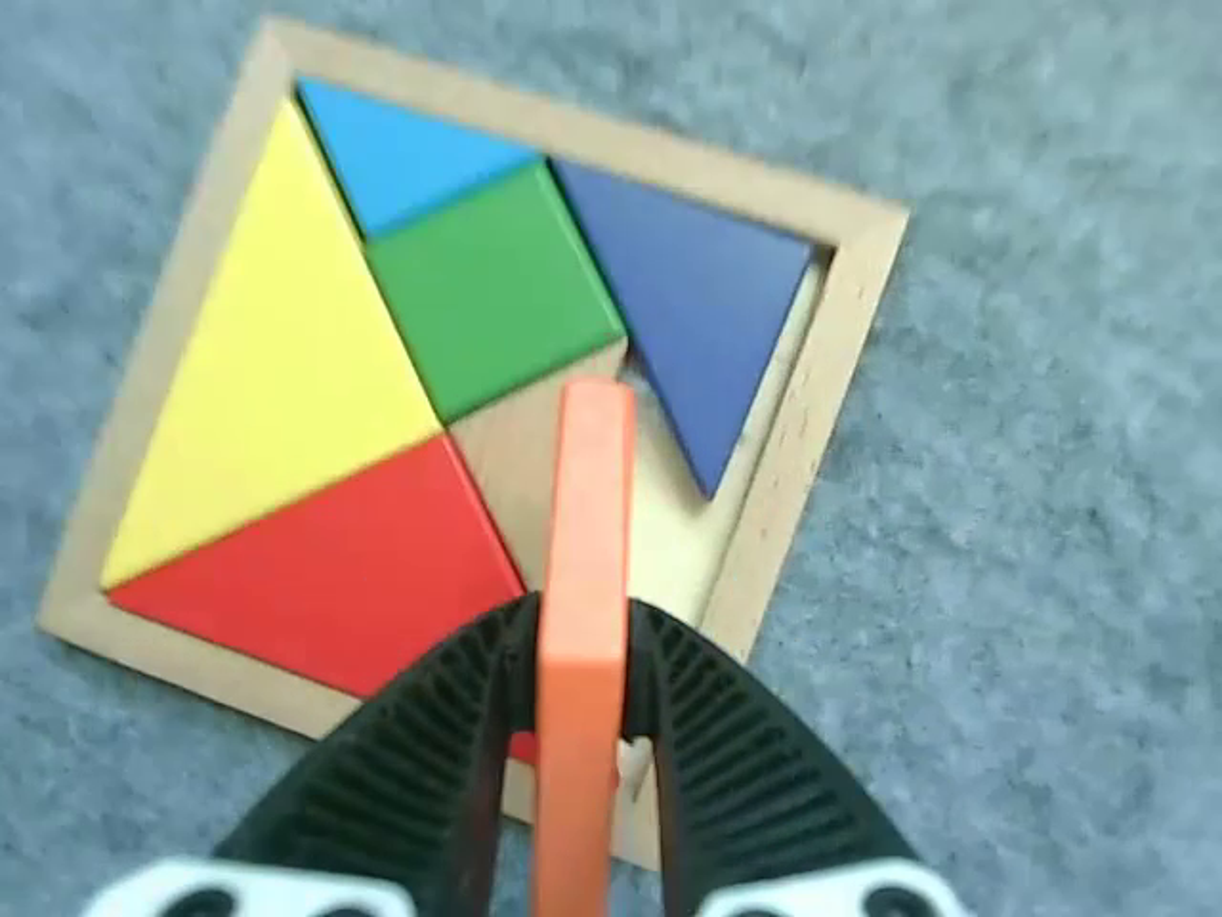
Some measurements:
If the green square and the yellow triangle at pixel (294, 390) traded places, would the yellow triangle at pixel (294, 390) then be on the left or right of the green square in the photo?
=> right
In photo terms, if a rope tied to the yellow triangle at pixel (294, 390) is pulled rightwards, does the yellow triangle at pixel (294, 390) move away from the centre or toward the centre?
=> toward the centre
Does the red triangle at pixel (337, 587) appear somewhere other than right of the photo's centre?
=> yes
